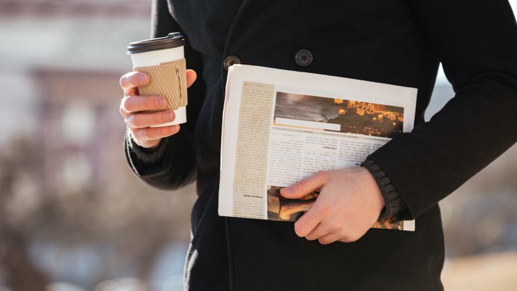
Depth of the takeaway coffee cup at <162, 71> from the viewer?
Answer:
Maybe 111.6 centimeters.
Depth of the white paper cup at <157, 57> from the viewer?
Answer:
Maybe 111.4 centimeters.
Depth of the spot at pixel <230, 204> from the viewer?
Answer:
Maybe 112.3 centimeters.
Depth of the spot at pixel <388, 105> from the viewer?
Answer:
Maybe 113.4 centimeters.
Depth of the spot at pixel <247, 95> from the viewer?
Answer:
Maybe 111.9 centimeters.
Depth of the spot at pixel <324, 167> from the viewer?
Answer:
Maybe 111.6 centimeters.
